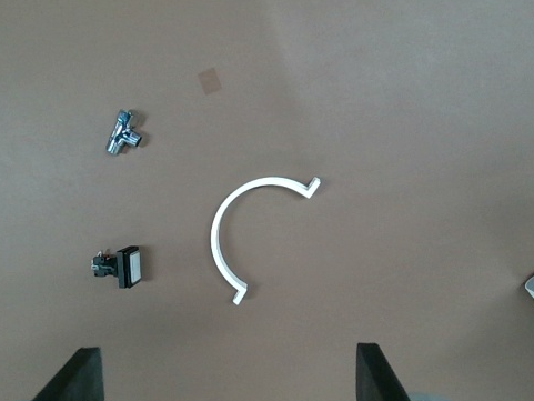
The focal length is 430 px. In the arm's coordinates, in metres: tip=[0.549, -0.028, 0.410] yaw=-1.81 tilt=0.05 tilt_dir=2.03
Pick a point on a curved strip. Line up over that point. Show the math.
Curved strip: pixel (267, 181)
Going straight down, the gripper lands at: (262, 201)
Gap right in the image ≈ 0.006 m
Gap up in the image ≈ 0.026 m
Image right, in the arm's axes = (cos(yaw), sin(yaw)) = (cos(-1.81), sin(-1.81)) = (-0.237, -0.972)
Image up, in the arm's axes = (-sin(yaw), cos(yaw)) = (0.972, -0.237)
Move = gap right · image right + gap up · image up = 0.006 · (-0.237, -0.972) + 0.026 · (0.972, -0.237) = (0.024, -0.012) m
Goal = tip + move = (0.549, -0.028) + (0.024, -0.012) = (0.573, -0.040) m
Distance to move = √(0.024² + (-0.012)²) = 0.027 m
Lined up before moving (within 0.02 m)? 0.027 ≥ 0.02, so no
